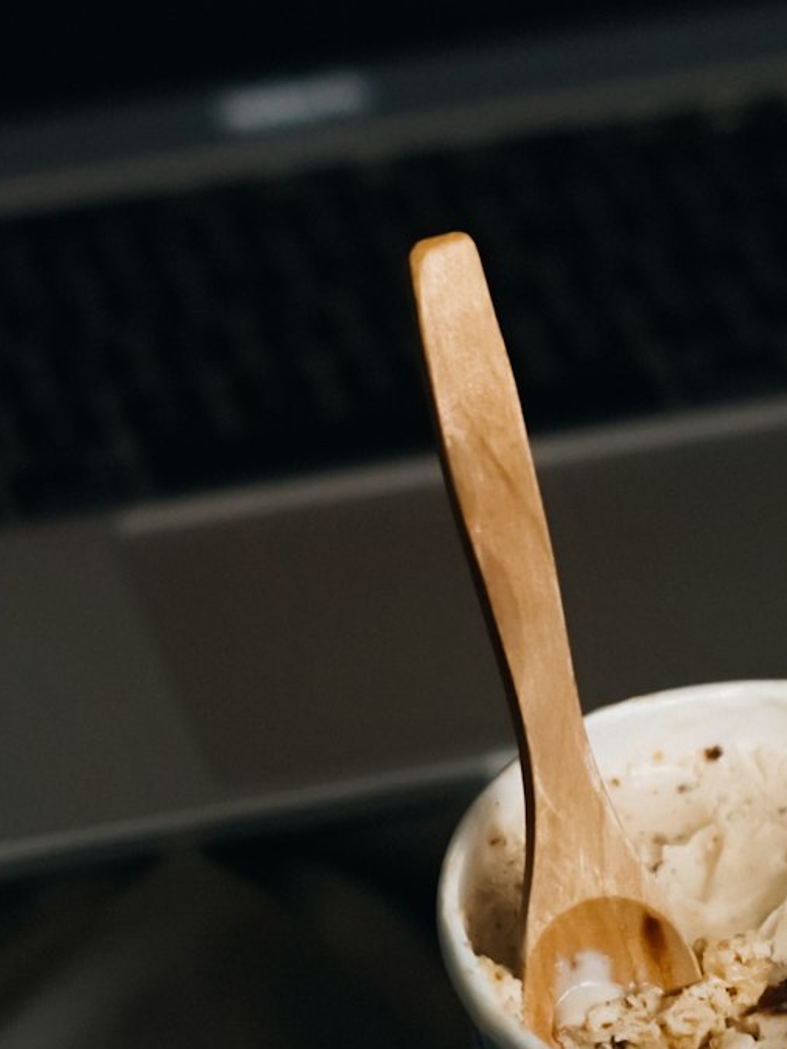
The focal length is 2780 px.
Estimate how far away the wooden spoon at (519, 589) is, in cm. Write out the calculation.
Opposite edges: (412, 249), (636, 986)
Actual span across the view ≈ 13.9 cm
Apparent span = √((636 − 412)² + (986 − 249)²) = 770 px
Depth = focal length × actual span / apparent span = 2780 × 13.9 / 770 = 50.2 cm
